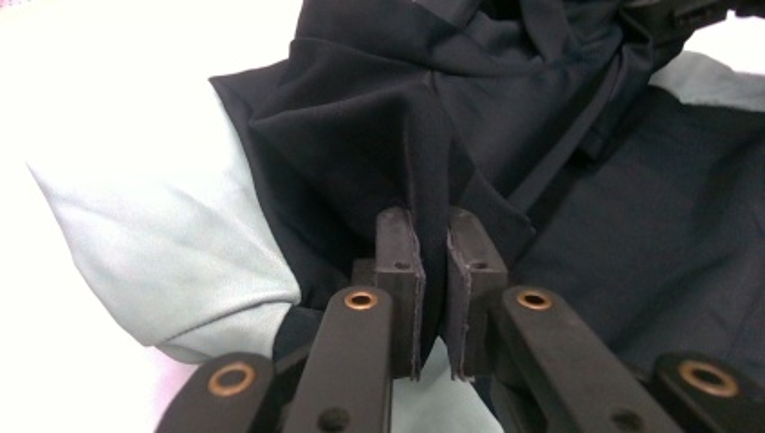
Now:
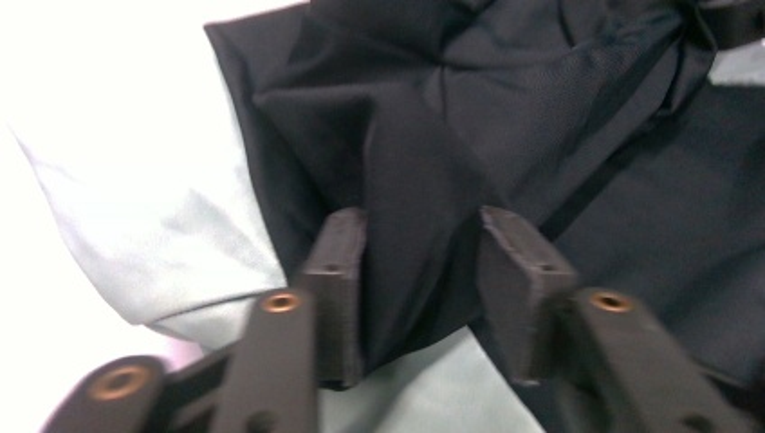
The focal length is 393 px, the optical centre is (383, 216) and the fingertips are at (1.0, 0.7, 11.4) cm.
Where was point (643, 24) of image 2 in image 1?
[598, 40]
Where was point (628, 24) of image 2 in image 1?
[588, 41]
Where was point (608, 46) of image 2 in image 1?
[578, 63]
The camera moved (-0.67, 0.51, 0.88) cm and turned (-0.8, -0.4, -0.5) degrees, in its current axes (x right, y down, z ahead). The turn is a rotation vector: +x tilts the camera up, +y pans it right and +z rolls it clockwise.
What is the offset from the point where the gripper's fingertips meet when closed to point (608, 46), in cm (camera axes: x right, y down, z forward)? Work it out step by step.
In image 1: (578, 63)
Lens distortion: small
With the camera's turn undone = (578, 63) rotated by (0.8, 0.4, 0.5) degrees = (584, 58)
Disparity in x = 584 - 608 = -24 px
Pixels from centre = 584 - 383 = 201 px
Depth = (focal length × move right - pixels from centre × move ahead) / disparity = (393 × (-0.67) - 201 × 0.88) / (-24) = (-263.31 - 176.88) / (-24) = -440.19 / (-24) = 18.3 cm
Right of the camera = (x - centre x) × depth / focal length = (608 - 383) × 18.3 / 393 = 10.5 cm
Down from the camera = (y - centre y) × depth / focal length = (46 - 216) × 18.3 / 393 = -7.9 cm
From the fingertips = (right, down, depth) - fingertips = (10.5, -7.9, 18.3) - (1.0, 0.7, 11.4) = (9.5, -8.6, 6.9) cm
Between the fingers? no
